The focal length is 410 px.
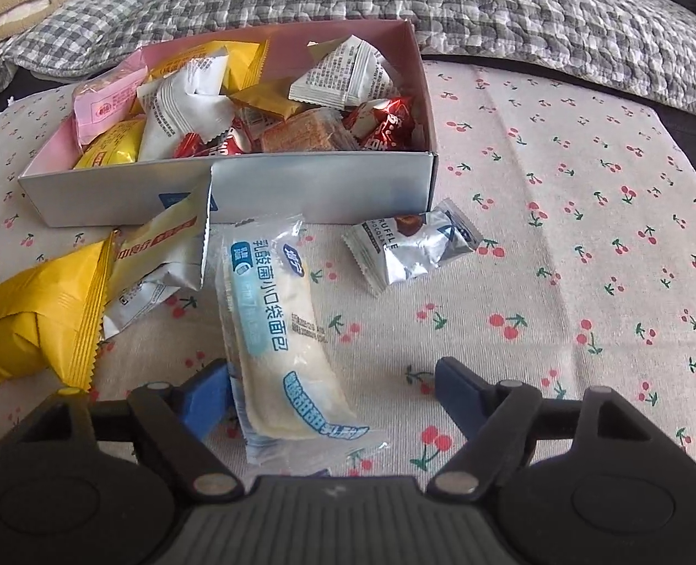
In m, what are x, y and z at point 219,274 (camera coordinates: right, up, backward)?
(-0.054, 0.003, -0.168)

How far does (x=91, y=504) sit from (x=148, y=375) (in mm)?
132

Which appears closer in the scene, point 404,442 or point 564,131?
point 404,442

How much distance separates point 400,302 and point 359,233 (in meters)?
0.038

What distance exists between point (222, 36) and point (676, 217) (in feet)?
1.260

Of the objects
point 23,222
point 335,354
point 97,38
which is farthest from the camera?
point 97,38

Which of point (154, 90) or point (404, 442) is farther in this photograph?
point (154, 90)

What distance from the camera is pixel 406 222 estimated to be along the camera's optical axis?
7.40 inches

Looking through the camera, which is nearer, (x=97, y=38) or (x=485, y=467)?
(x=485, y=467)

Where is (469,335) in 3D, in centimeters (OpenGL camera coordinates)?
(5.3, -2.3, -17.2)

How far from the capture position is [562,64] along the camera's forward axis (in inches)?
11.77

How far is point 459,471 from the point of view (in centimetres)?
5.9

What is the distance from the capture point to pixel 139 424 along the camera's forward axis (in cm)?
7.3

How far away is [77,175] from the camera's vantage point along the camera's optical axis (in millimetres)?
186

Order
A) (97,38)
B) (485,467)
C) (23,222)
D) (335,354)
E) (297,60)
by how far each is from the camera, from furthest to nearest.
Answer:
(97,38)
(297,60)
(23,222)
(335,354)
(485,467)

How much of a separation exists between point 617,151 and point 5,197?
1.647 feet

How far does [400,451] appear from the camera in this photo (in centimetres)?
14.4

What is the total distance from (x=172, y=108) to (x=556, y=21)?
34.8cm

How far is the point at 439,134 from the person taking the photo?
259 millimetres

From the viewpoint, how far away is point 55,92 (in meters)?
0.363

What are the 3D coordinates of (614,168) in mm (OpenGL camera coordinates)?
(191, 79, -240)

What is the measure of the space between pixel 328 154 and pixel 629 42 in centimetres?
36.9

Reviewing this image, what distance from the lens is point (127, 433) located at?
77 mm
